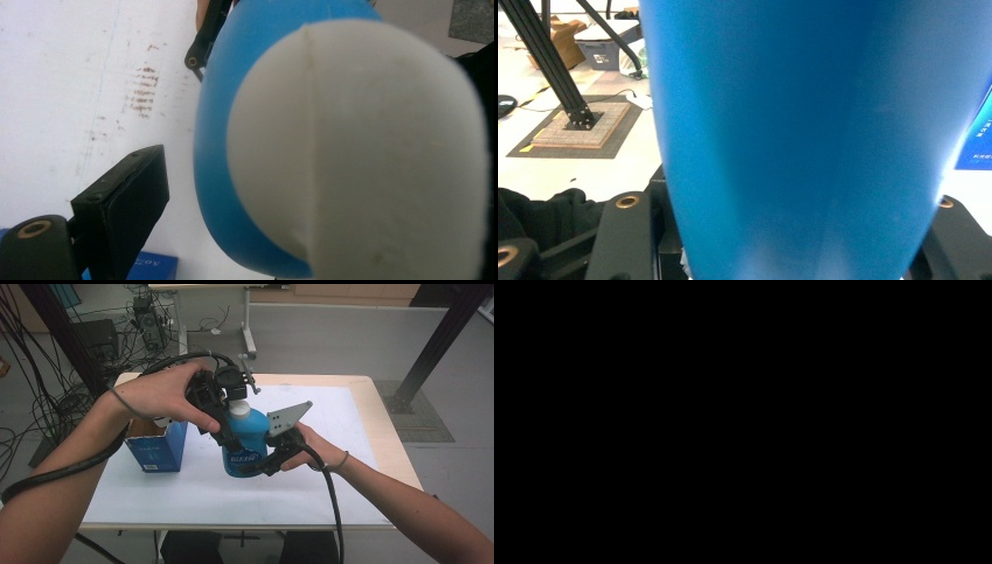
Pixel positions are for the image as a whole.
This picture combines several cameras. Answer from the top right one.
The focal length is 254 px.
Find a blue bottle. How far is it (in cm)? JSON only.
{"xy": [801, 134], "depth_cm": 4.3}
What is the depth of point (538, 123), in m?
1.572
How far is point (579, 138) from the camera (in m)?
1.435
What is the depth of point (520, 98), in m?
1.820
